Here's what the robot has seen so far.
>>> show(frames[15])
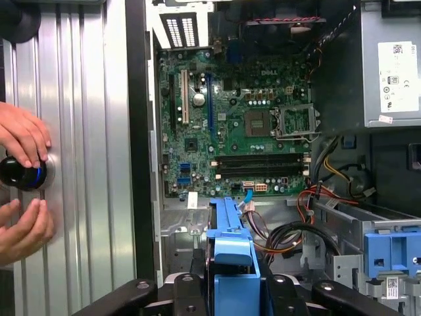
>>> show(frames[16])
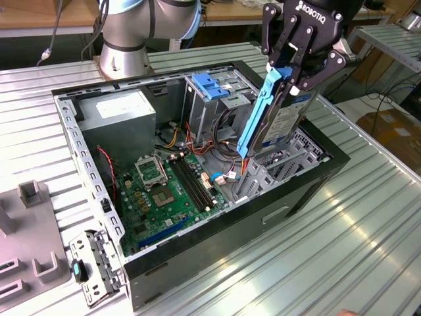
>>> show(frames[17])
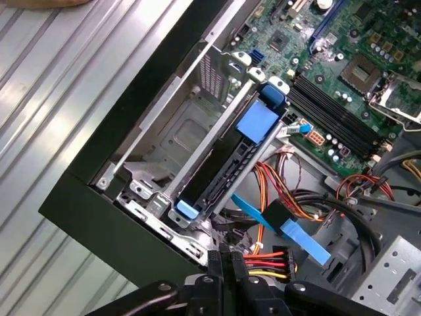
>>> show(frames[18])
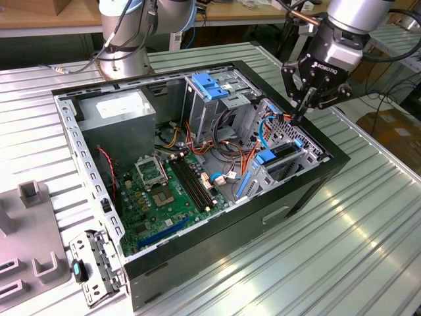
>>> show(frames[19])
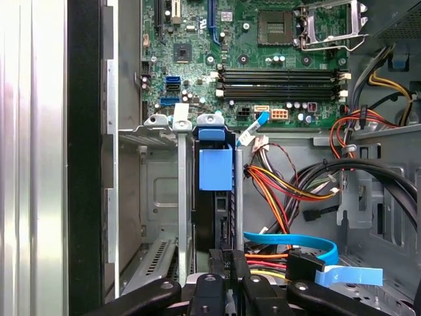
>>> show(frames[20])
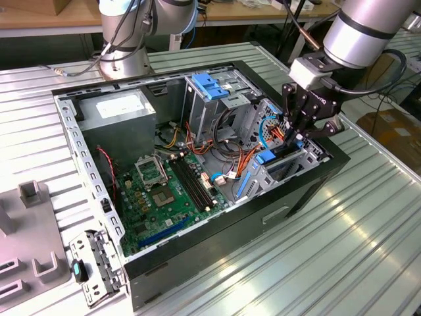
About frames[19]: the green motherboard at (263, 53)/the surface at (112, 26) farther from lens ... The green motherboard at (263, 53)
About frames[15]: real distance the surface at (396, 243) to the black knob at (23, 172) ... 20 inches
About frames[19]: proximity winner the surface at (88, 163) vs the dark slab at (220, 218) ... The surface at (88, 163)
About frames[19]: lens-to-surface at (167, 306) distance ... 4 inches
